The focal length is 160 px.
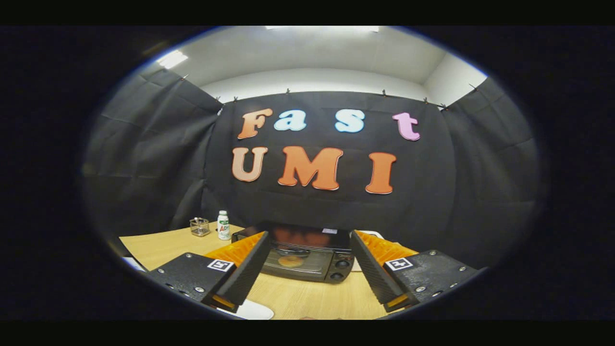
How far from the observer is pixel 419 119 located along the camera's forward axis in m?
0.82

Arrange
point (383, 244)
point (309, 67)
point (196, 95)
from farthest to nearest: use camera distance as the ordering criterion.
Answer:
1. point (309, 67)
2. point (196, 95)
3. point (383, 244)

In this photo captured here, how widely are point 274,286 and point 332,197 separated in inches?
24.72

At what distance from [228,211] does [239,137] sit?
62.9 cm

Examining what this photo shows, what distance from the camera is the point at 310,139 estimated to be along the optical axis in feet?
3.05

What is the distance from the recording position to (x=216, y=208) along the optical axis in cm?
99.6

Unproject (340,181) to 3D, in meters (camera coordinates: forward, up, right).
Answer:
(0.876, -0.016, 0.163)

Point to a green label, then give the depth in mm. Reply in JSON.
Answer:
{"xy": [223, 225], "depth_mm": 589}

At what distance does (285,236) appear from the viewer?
0.41m

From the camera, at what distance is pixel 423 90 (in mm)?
1510

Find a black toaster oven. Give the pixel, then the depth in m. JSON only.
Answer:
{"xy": [302, 254], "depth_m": 0.355}

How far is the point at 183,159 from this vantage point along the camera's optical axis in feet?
2.79

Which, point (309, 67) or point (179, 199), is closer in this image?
point (179, 199)

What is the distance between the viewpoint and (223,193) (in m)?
1.01

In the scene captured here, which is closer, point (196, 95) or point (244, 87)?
point (196, 95)

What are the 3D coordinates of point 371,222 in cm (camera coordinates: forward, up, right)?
(82.3, -28.0, 33.7)

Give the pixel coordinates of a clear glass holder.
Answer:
(199, 227)

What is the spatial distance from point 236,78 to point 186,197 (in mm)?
2275

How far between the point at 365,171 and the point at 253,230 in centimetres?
68.6

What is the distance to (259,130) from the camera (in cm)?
100.9

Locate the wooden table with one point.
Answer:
(158, 245)
